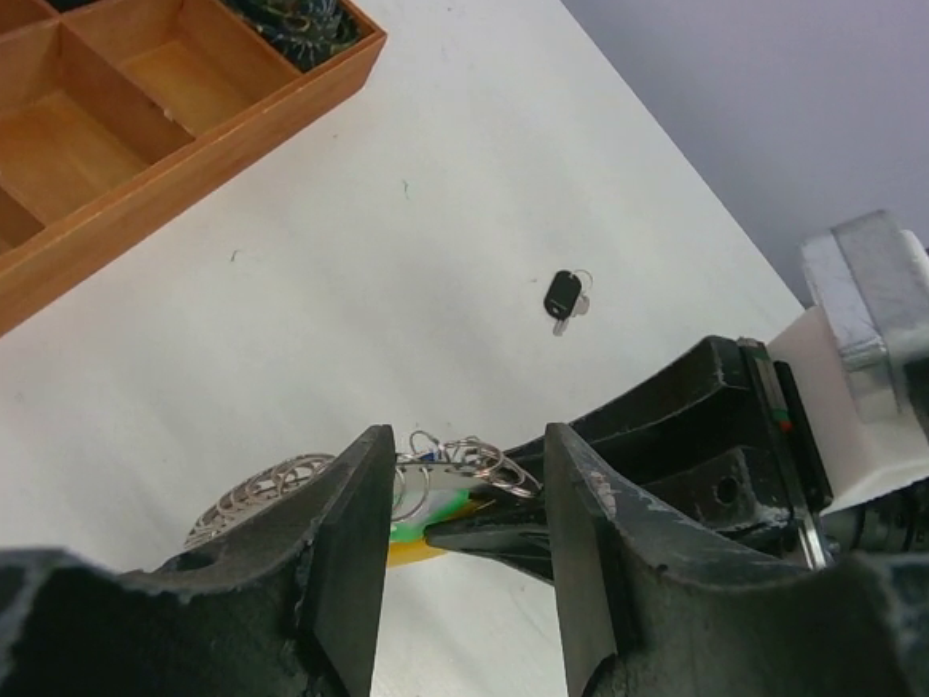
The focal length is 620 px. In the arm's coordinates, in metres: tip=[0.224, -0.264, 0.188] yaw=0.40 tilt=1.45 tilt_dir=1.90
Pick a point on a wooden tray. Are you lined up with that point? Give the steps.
Wooden tray: at (110, 110)
Spot straight below the gripper: (276, 577)
Error right in the picture: about -0.128 m
Error up in the picture: about 0.215 m
Picture right, in the arm's axes = (cos(yaw), sin(yaw)) = (cos(0.40), sin(0.40)) = (0.921, 0.389)
Picture up, in the arm's axes = (-sin(yaw), cos(yaw)) = (-0.389, 0.921)
Move = error right * picture right + error up * picture up = -0.128 * (0.921, 0.389) + 0.215 * (-0.389, 0.921) = (-0.202, 0.148) m
Goal = tip + move = (0.224, -0.264) + (-0.202, 0.148) = (0.022, -0.116) m
Distance to move = sqrt((-0.202)^2 + 0.148^2) = 0.250 m
Lined up (within 0.02 m)? 0.250 >= 0.02, so no
